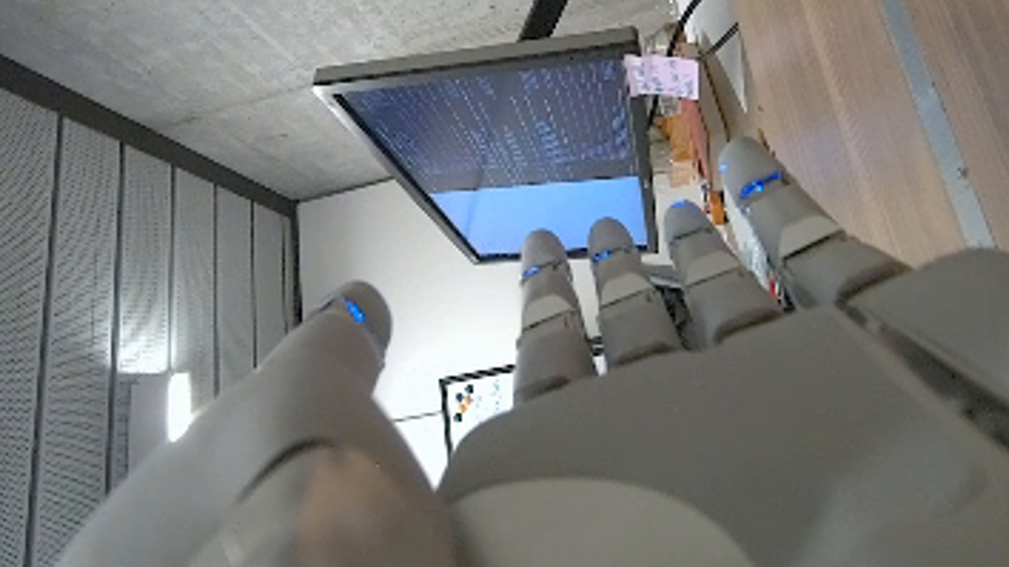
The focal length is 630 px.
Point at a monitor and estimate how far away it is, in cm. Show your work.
Position in the image: (505, 141)
Opposite edges: (384, 161), (642, 138)
Span in pixels = √((642 − 384)² + (161 − 138)²) = 259 px
Real span ≈ 35.4 cm
Distance from the camera = focal length × real span ÷ span in pixels = 630 × 35.4 ÷ 259 = 86.1 cm
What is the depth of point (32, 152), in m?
1.59
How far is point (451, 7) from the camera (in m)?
1.64
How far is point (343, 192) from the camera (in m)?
2.64
